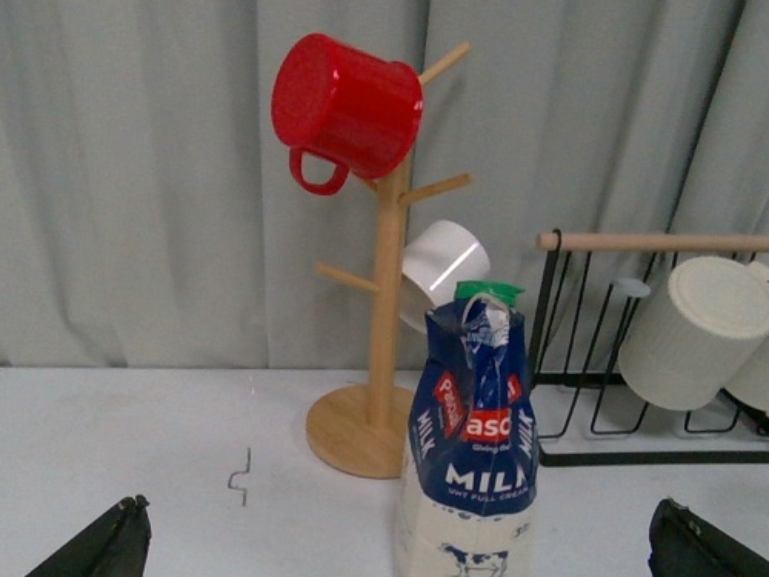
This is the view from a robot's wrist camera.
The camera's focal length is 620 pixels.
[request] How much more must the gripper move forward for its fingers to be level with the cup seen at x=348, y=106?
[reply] 298 millimetres
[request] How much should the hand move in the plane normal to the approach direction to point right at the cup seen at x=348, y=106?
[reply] right 1 millimetre, then up 27 millimetres
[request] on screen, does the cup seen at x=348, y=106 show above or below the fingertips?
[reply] above
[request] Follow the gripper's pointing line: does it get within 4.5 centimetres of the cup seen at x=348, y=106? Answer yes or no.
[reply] yes
